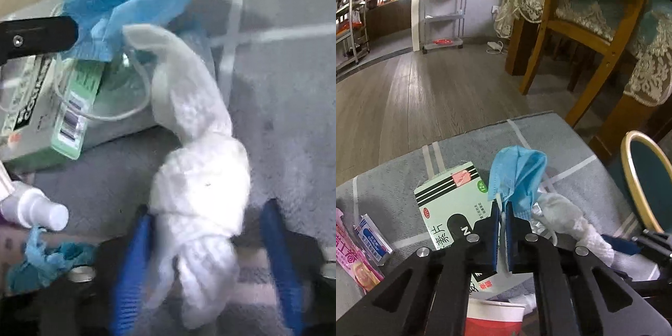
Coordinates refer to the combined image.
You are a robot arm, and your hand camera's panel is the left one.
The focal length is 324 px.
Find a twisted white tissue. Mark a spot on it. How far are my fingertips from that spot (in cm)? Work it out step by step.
Where the fingertips would meet: pixel (213, 221), depth: about 12.9 cm
Twisted white tissue: pixel (199, 153), depth: about 11.9 cm
Ahead = object depth - fingertip depth = 11.9 - 12.9 = -1.0 cm
Right of the fingertips: about -0.5 cm
Down from the fingertips: about -2.9 cm
Total distance = sqrt(ahead^2 + right^2 + down^2) = sqrt((-1.0)^2 + (-0.5)^2 + (-2.9)^2) = 3.1 cm
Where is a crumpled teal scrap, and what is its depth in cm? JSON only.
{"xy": [47, 260], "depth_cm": 10.8}
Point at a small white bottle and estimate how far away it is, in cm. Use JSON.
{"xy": [36, 208], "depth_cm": 13.8}
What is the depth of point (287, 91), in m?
0.152
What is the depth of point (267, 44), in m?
0.170
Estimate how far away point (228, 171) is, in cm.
11.6
